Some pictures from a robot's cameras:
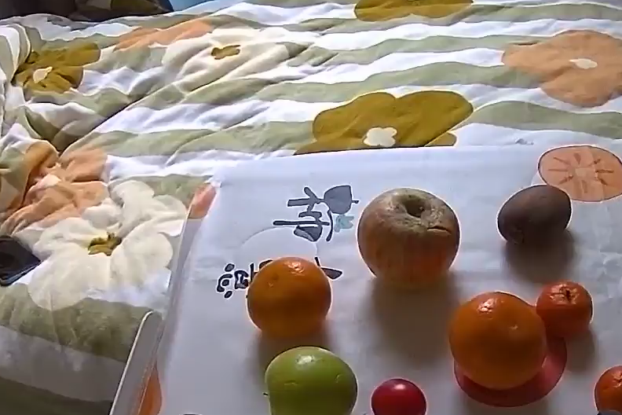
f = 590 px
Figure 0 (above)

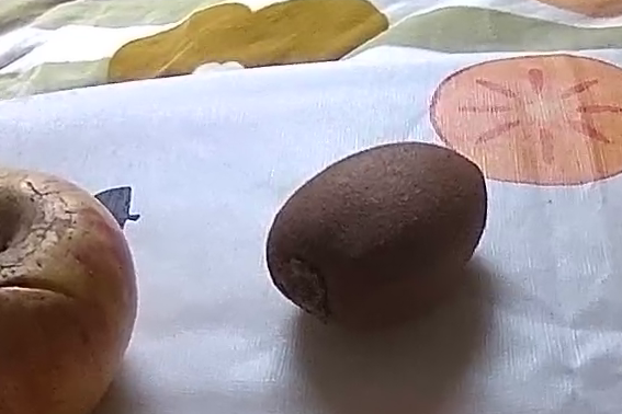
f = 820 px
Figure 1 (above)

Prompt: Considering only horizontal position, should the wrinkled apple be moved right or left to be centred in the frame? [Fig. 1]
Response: right

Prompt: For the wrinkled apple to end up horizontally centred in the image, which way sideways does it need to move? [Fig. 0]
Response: left

